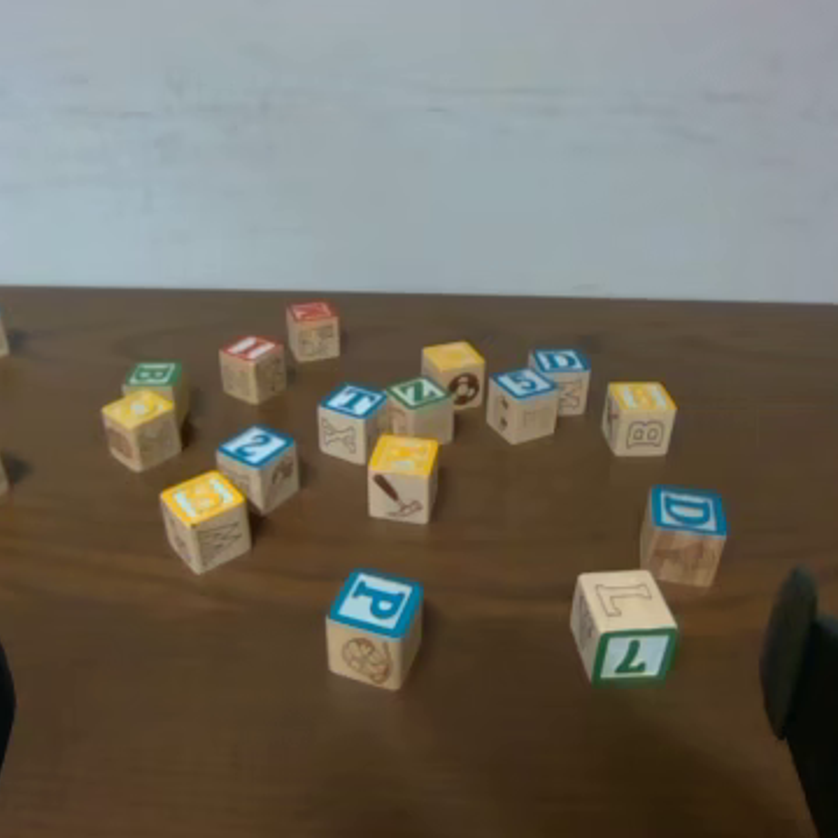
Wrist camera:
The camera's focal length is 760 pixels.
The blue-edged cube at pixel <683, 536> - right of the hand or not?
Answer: yep
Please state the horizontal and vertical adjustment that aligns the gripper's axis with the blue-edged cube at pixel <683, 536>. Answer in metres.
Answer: 0.130 right, 0.111 down
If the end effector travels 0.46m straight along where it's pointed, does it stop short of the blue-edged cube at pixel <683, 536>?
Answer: nope
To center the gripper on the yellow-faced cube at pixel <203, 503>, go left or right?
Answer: left
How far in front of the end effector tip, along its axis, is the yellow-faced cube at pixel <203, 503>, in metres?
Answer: 0.223
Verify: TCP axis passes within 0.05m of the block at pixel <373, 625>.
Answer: nope
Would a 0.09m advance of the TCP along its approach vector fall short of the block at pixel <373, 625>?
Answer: yep
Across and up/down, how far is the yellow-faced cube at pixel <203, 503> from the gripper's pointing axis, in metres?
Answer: 0.081 left, 0.108 down
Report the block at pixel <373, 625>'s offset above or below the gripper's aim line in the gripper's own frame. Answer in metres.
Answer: 0.117 down
